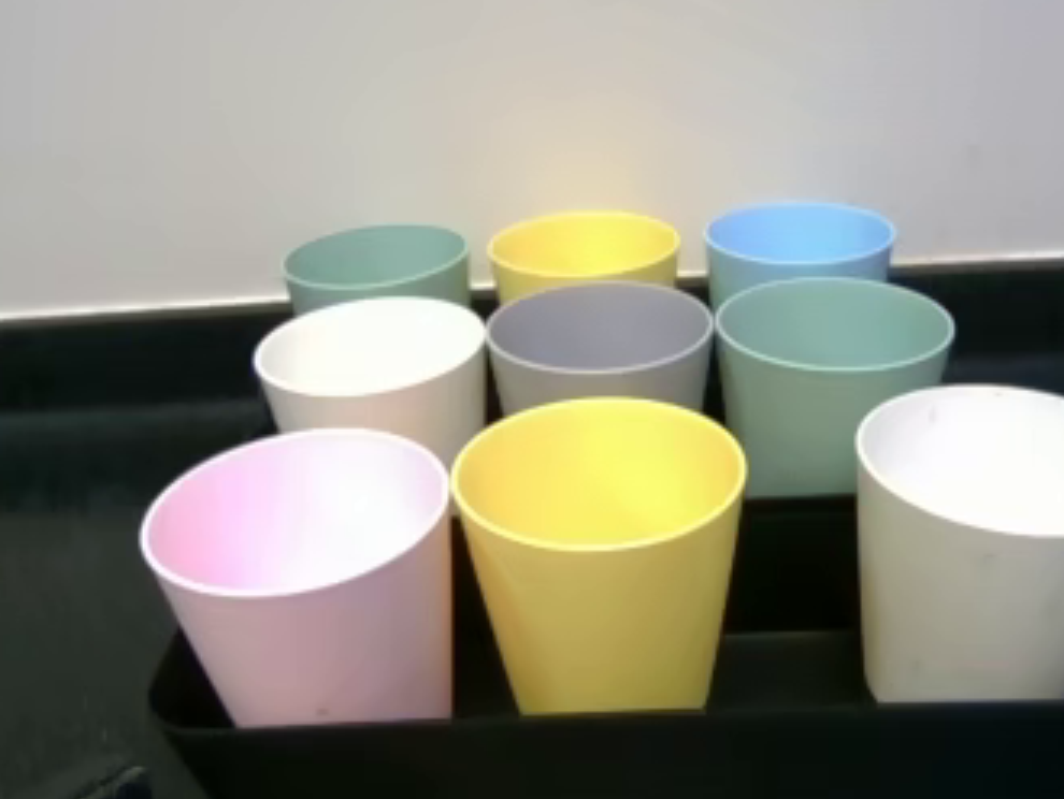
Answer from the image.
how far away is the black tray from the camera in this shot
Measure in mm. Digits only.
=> 273
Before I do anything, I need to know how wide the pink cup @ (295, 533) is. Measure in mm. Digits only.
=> 67
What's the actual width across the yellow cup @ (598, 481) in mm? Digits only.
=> 65
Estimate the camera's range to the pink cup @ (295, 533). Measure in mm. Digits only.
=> 292
